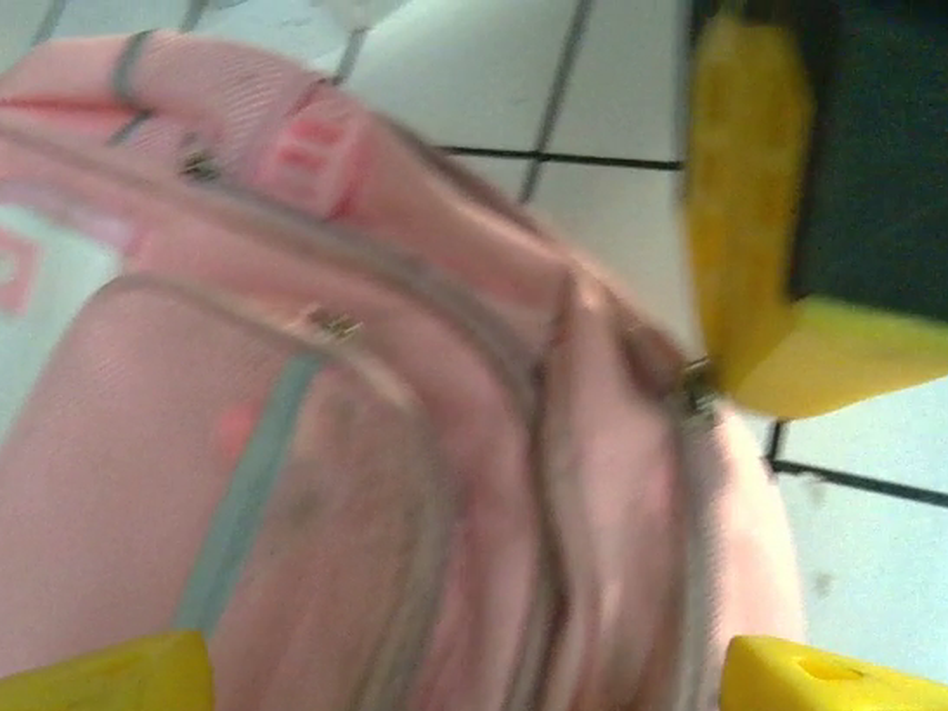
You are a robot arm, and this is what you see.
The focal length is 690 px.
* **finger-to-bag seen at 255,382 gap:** 0.10 meters
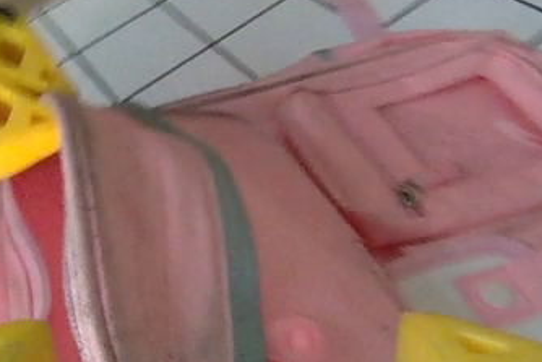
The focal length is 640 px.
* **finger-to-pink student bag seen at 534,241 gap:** 0.25 meters
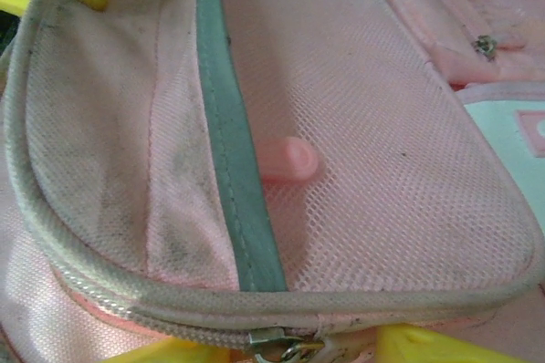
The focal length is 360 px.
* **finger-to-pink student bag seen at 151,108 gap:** 0.08 meters
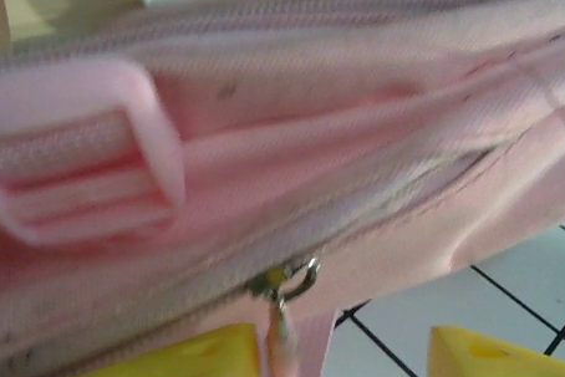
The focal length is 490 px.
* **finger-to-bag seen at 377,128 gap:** 0.04 meters
